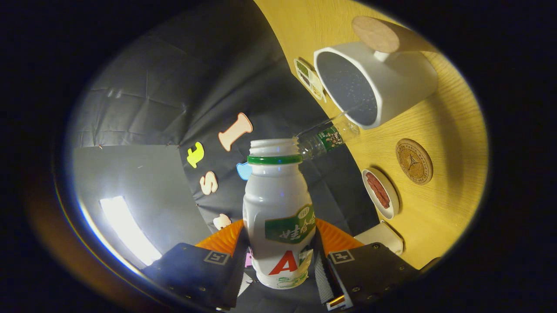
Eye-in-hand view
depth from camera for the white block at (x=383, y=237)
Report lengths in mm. 321 millimeters.
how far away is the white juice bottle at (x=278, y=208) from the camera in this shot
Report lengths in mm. 84 millimeters.
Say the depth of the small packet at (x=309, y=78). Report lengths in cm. 40.1 centimeters.
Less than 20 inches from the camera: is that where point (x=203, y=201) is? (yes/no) No.
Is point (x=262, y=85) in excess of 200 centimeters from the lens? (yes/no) No.
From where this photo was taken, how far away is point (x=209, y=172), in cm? 102.4 centimeters.
